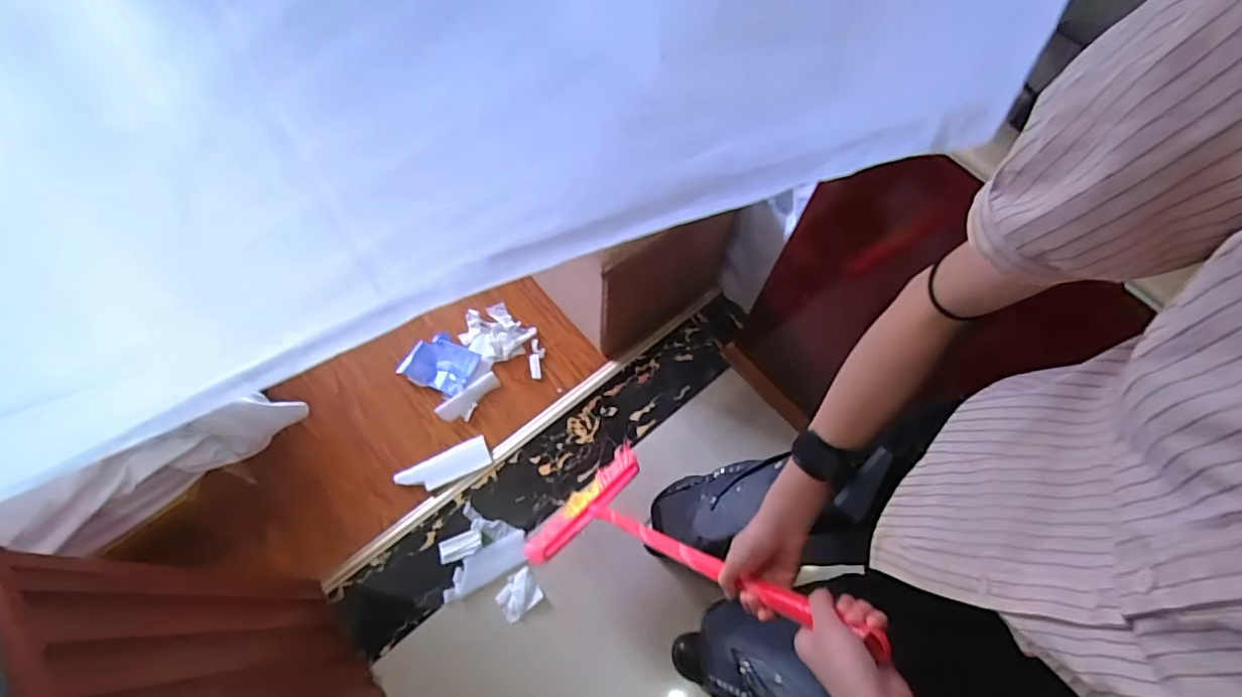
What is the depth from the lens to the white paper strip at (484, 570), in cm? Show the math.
Edge pixels: (443, 593), (525, 548)
Real size across the view ≈ 22.1 cm
Size in the image = √((525 − 443)² + (593 − 548)²) = 94 px
Focal length ≈ 570 px
Distance from the camera = focal length × real size / size in the image = 570 × 22.1 / 94 = 134.0 cm
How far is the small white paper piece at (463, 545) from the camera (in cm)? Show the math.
Edge pixels: (439, 555), (482, 538)
Real size across the view ≈ 11.2 cm
Size in the image = √((482 − 439)² + (555 − 538)²) = 46 px
Distance from the camera = focal length × real size / size in the image = 570 × 11.2 / 46 = 138.8 cm
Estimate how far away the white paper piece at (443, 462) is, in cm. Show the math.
Edge pixels: (394, 483), (486, 441)
Real size across the view ≈ 25.8 cm
Size in the image = √((486 − 394)² + (483 − 441)²) = 101 px
Distance from the camera = focal length × real size / size in the image = 570 × 25.8 / 101 = 145.6 cm
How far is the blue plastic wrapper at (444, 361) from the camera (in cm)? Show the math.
Edge pixels: (412, 349), (469, 384)
Real size across the view ≈ 18.7 cm
Size in the image = √((469 − 412)² + (384 − 349)²) = 67 px
Distance from the camera = focal length × real size / size in the image = 570 × 18.7 / 67 = 159.1 cm
